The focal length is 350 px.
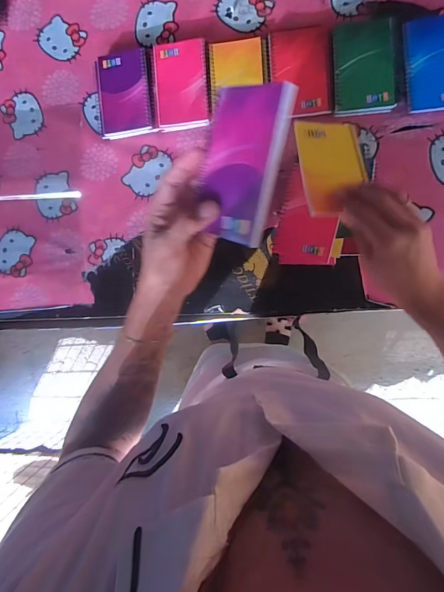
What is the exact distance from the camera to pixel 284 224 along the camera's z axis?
50.9 cm

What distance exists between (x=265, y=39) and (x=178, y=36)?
0.15 meters

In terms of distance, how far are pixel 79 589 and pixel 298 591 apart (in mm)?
119

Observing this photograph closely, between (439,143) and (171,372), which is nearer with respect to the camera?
(439,143)

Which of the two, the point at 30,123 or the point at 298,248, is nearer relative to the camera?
the point at 298,248

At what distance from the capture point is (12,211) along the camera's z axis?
609mm

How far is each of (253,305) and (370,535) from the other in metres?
0.38

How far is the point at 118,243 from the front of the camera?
1.920ft

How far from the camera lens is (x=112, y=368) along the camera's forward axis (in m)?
0.40

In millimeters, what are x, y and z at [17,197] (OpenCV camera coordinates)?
(-367, -179, 607)

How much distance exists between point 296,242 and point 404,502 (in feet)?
1.18

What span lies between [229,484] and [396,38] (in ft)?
2.06

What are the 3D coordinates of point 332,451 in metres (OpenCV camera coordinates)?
(0.070, 0.099, 0.239)

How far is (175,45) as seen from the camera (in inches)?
21.43

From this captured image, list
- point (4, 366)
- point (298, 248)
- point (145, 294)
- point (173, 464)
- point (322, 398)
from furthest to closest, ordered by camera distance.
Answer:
point (4, 366), point (298, 248), point (145, 294), point (322, 398), point (173, 464)

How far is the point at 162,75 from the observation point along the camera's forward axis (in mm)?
542

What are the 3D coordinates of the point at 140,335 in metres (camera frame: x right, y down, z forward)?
(-0.091, 0.041, 0.387)

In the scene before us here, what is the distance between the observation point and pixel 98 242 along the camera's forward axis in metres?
0.59

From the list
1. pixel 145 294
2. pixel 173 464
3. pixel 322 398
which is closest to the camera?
pixel 173 464

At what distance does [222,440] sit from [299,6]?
0.64 meters

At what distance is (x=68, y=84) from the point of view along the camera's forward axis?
593 mm

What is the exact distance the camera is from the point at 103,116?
564 mm

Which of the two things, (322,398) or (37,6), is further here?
(37,6)
